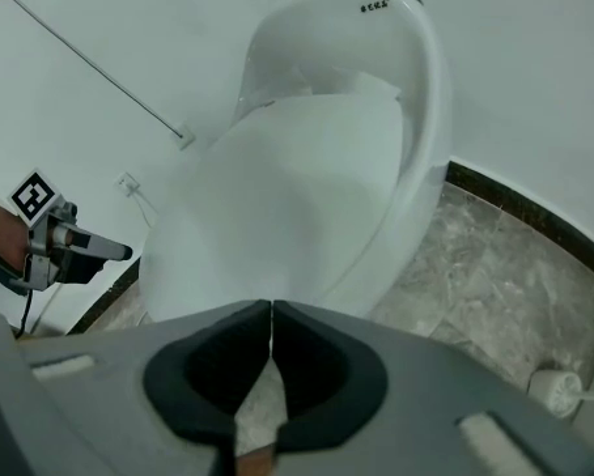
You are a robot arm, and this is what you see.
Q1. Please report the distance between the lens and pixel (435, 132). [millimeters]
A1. Somewhere near 177 mm.

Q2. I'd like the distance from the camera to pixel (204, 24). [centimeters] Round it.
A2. Roughly 47 cm from the viewpoint.

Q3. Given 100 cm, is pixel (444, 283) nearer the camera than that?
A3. Yes.

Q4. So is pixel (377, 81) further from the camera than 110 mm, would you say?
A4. Yes.

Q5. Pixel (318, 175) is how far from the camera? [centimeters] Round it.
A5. 21 cm, roughly.

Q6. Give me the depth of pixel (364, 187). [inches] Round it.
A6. Looks like 8 in.

